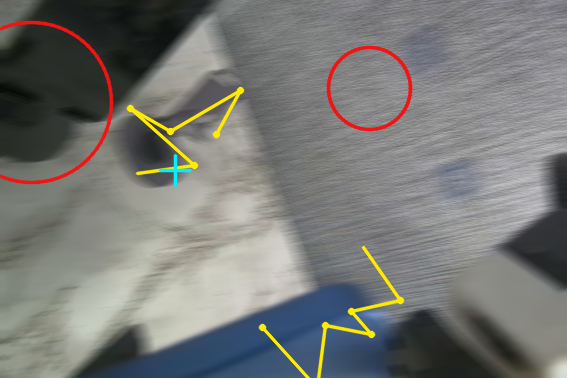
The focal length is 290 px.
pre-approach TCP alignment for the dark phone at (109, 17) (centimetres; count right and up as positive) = -10.4, 9.2
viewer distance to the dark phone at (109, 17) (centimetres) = 17.4
